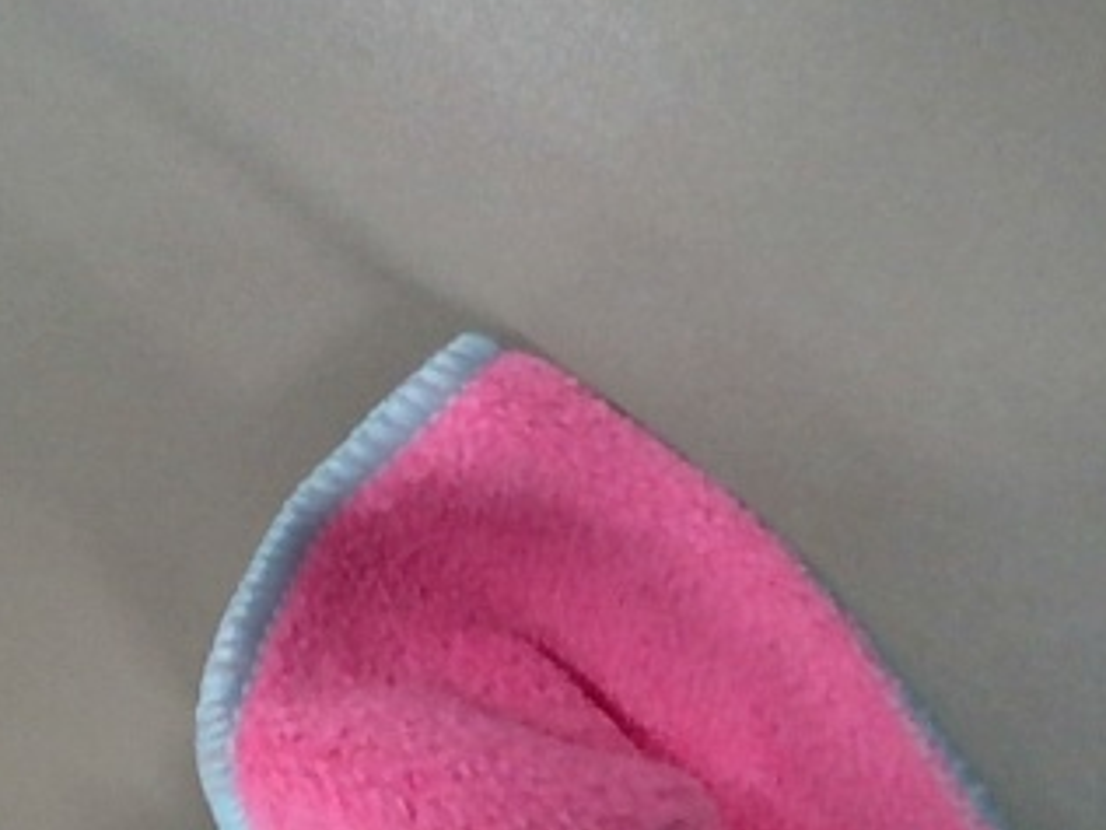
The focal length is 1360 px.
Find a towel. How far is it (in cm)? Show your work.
Position in the image: (516, 649)
Endpoints: (204, 780), (967, 780)
Size in pixels = 967 - 204 = 763 px
Actual size ~ 10.0 cm
Distance = focal length * actual size / size in pixels = 1360 * 10.0 / 763 = 17.8 cm
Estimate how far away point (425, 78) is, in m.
0.187
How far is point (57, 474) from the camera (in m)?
0.206
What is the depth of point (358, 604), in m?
0.175
